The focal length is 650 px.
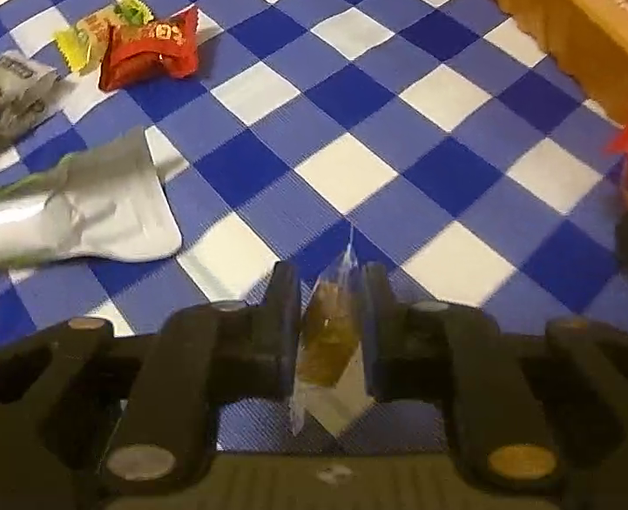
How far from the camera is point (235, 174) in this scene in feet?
0.788

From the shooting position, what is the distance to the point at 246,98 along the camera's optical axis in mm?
260

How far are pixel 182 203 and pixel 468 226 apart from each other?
0.103 metres

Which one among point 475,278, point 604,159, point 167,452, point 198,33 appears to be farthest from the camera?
point 198,33

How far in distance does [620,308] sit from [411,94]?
0.119 m

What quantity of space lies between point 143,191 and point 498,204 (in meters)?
0.129

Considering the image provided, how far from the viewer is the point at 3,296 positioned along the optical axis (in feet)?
0.715

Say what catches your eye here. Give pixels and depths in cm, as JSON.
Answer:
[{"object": "small brown candy", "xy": [327, 328], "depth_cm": 14.1}, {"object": "yellow candy", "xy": [94, 30], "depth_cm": 27.2}, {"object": "tabletop", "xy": [438, 170], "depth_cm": 23.6}]

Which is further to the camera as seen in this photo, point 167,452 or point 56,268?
point 56,268

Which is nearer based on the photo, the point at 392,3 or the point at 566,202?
the point at 566,202

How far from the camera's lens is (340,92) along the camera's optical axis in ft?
0.849

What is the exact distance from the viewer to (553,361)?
0.091 metres

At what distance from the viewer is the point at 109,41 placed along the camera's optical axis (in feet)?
0.857

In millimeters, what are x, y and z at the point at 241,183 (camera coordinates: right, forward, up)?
(-27, 238, 26)

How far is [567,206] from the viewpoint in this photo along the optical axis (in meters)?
0.223

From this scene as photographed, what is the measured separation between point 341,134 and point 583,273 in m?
0.105

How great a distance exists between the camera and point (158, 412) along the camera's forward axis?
0.075 metres

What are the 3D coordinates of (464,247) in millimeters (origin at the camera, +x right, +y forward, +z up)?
(51, 218, 2)
